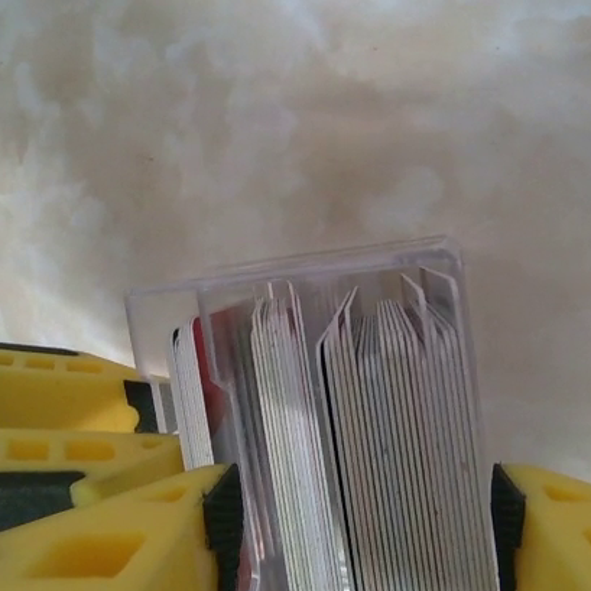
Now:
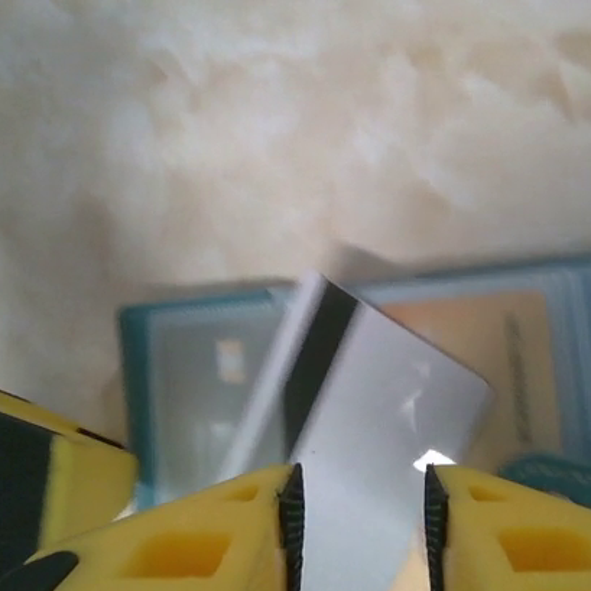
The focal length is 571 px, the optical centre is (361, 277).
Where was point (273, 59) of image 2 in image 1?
out of view
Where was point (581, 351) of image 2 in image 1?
out of view
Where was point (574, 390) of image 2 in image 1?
out of view
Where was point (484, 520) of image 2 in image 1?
on the gripper
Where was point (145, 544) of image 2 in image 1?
on the gripper
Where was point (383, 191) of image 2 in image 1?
out of view
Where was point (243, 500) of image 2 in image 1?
on the gripper
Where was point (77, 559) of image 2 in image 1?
on the gripper
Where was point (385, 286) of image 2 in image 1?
out of view
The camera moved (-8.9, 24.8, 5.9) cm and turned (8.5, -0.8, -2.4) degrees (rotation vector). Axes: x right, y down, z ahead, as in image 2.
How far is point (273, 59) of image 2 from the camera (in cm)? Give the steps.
Match in image 1: out of view, so can't triangulate
Depth ≈ 16.4 cm
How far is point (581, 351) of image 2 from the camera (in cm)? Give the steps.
Match in image 1: out of view, so can't triangulate
Depth ≈ 12.1 cm
